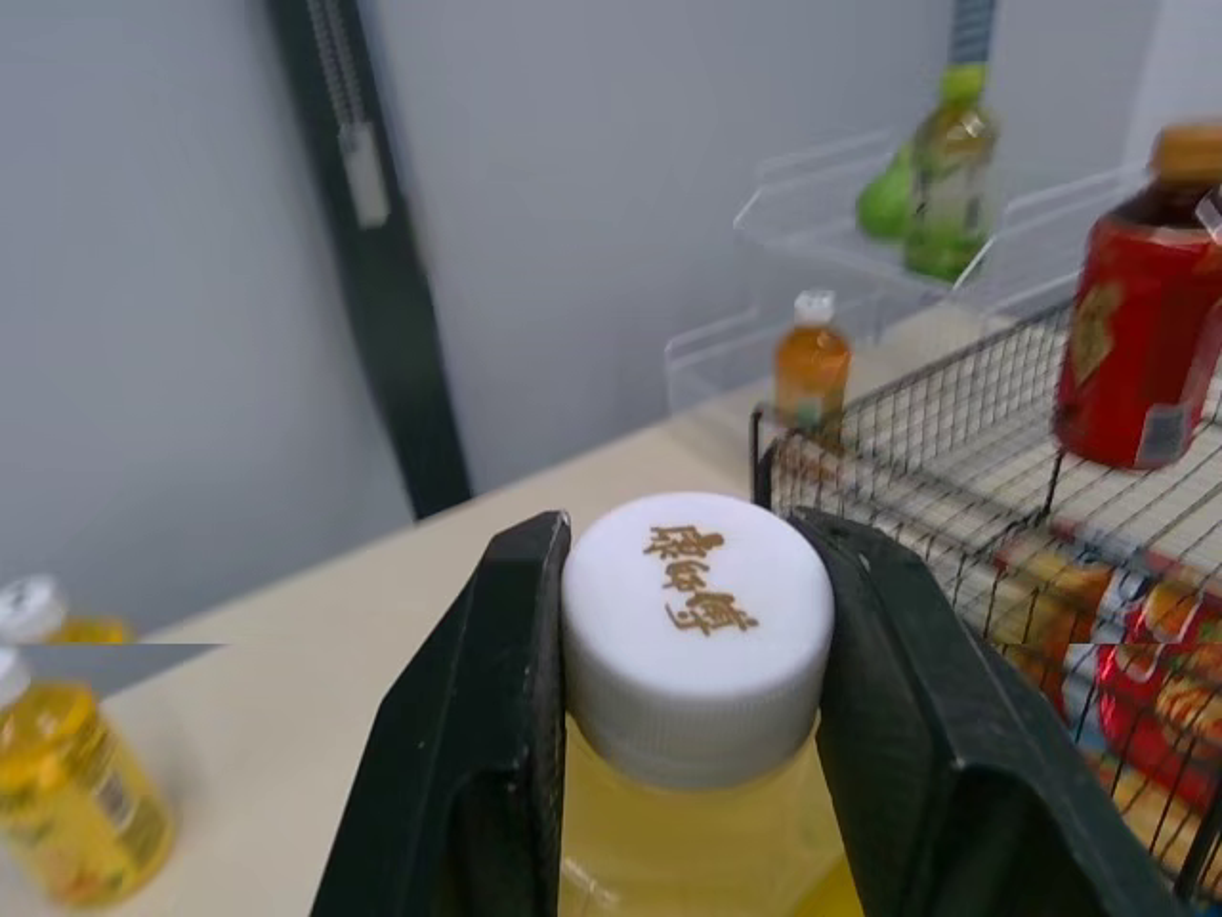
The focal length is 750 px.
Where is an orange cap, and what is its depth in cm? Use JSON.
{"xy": [1186, 148], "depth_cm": 30.0}
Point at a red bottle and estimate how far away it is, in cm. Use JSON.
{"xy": [1142, 348], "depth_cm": 32.4}
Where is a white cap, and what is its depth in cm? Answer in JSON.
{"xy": [697, 597], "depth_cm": 7.9}
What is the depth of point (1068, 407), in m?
0.360
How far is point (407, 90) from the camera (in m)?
0.625
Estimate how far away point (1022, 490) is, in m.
0.551
